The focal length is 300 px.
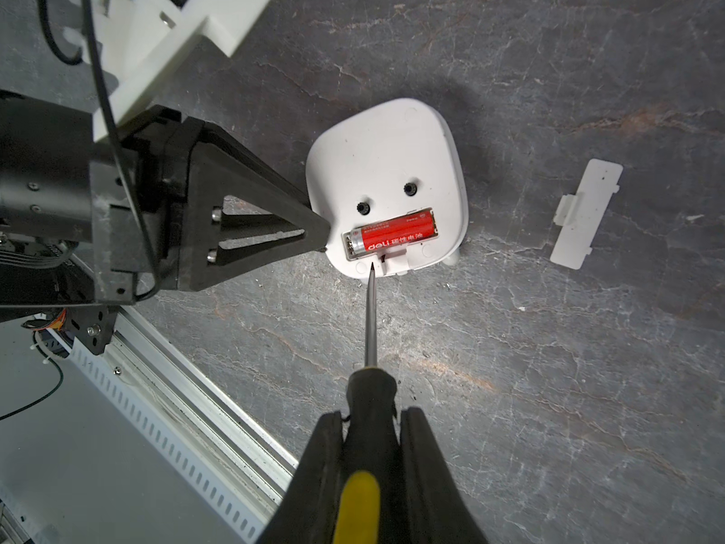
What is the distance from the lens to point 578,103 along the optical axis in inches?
6.52

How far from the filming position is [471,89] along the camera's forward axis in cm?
18.3

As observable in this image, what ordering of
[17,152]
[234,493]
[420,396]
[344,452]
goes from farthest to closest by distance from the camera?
[234,493] > [420,396] > [17,152] > [344,452]

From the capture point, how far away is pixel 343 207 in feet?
0.609

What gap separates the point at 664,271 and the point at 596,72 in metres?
0.109

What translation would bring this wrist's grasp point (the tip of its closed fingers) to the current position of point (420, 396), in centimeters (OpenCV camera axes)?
(4.1, 4.0, 13.6)

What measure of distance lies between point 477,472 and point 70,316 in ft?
1.501

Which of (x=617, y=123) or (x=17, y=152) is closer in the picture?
(x=17, y=152)

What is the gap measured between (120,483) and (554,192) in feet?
1.825

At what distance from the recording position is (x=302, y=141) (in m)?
0.230

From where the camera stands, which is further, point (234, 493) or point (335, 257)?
point (234, 493)

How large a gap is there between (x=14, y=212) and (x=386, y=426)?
0.548 ft

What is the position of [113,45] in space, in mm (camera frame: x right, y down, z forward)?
(-103, -88, 126)

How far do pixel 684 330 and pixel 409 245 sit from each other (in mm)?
160

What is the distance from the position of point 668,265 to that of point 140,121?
273 mm

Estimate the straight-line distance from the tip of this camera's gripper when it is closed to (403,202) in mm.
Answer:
117

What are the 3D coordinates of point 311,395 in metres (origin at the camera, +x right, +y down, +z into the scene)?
(-0.043, 0.099, 0.267)

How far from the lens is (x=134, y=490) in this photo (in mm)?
391

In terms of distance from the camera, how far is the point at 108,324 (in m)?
0.348

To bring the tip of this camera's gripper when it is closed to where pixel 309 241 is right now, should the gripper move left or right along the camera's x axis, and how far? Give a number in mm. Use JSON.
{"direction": "left", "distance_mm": 34}

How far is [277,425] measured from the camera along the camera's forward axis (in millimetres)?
287

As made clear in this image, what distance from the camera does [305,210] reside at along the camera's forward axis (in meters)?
0.170

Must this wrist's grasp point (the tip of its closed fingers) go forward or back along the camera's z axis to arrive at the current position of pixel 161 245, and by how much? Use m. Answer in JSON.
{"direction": "forward", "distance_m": 0.039}

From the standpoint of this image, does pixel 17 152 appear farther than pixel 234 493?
No

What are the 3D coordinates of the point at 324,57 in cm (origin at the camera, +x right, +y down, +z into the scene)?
(-2.7, -14.2, 21.3)

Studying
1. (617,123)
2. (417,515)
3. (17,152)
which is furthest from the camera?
(617,123)

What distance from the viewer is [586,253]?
0.575 feet
